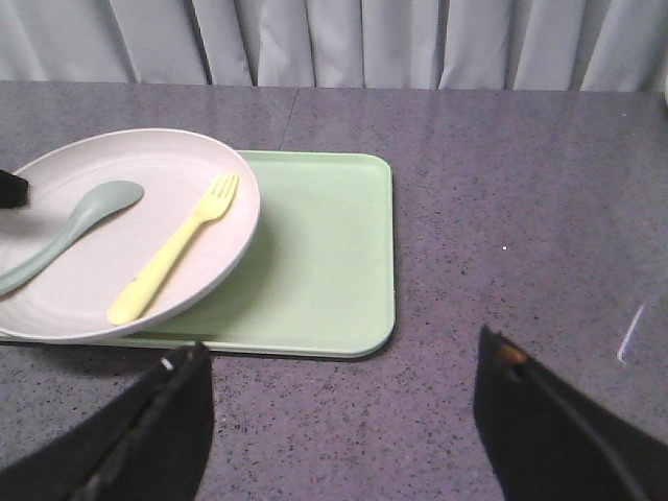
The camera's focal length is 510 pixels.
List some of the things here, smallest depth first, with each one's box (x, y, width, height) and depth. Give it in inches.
1. yellow fork: [108, 174, 131, 152]; 19.1 in
2. grey-green spoon: [0, 181, 144, 115]; 19.2 in

